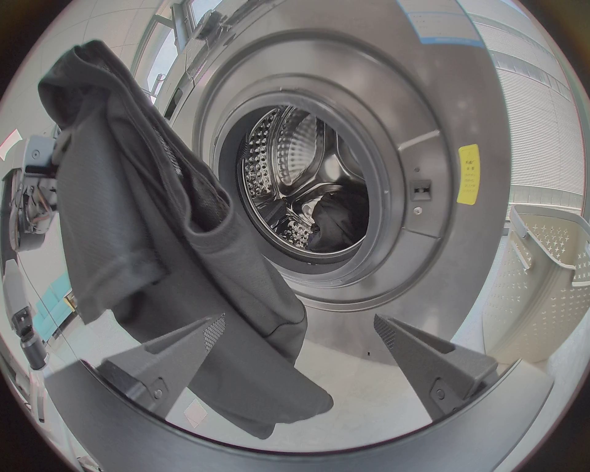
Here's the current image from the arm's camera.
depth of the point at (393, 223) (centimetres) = 16.3
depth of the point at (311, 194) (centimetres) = 53.3
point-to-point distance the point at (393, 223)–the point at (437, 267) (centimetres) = 7.9
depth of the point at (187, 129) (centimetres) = 25.1
